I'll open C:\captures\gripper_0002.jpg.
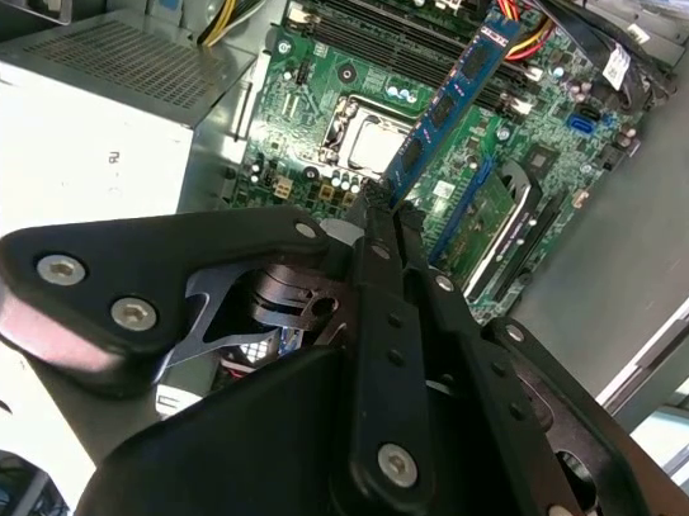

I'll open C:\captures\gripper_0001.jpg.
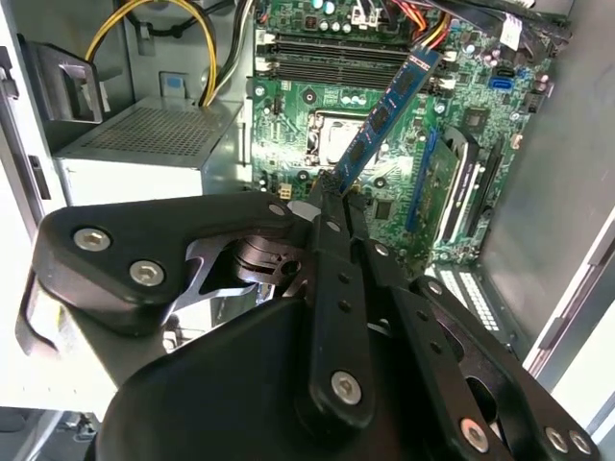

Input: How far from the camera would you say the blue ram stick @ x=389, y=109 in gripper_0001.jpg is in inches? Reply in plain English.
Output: The distance between the camera and the blue ram stick @ x=389, y=109 in gripper_0001.jpg comes out to 6.5 inches.
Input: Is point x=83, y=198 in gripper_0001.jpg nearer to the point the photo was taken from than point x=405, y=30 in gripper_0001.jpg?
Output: Yes.
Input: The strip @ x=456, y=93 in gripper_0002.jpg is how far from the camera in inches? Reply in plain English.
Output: The z-distance from the camera to the strip @ x=456, y=93 in gripper_0002.jpg is 6.4 inches.
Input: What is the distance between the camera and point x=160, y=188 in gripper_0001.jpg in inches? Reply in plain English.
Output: The estimated depth of point x=160, y=188 in gripper_0001.jpg from the camera is 8.7 inches.
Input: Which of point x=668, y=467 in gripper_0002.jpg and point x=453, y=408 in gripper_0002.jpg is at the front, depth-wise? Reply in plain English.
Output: Between point x=453, y=408 in gripper_0002.jpg and point x=668, y=467 in gripper_0002.jpg, the nearer to the camera turns out to be point x=453, y=408 in gripper_0002.jpg.
